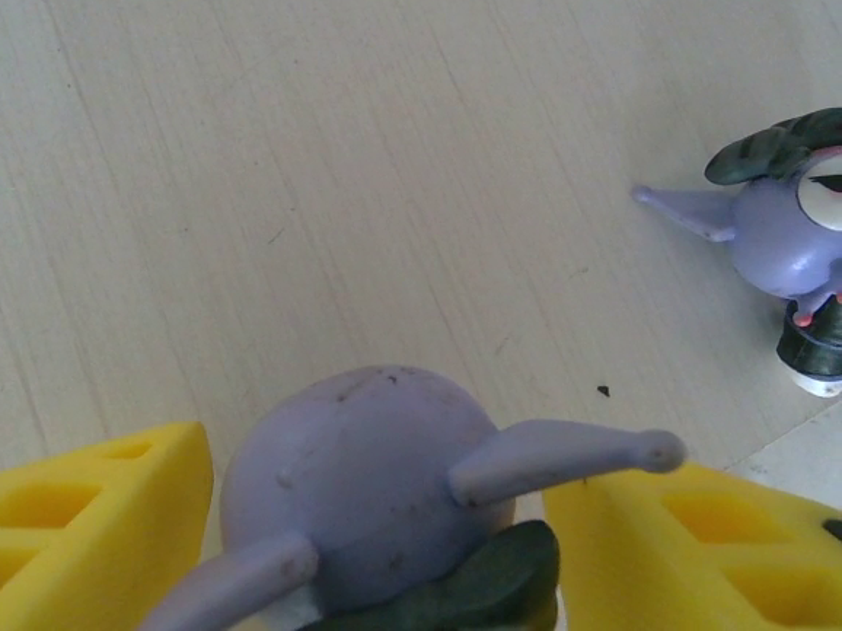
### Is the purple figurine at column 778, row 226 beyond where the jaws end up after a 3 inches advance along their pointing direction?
No

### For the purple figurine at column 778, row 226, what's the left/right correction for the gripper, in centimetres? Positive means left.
-8.0

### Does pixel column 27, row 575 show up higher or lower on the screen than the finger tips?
Lower

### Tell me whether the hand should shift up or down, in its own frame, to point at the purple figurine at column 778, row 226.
up

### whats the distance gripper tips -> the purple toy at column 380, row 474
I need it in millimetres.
36

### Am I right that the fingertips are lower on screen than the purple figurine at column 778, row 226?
Yes

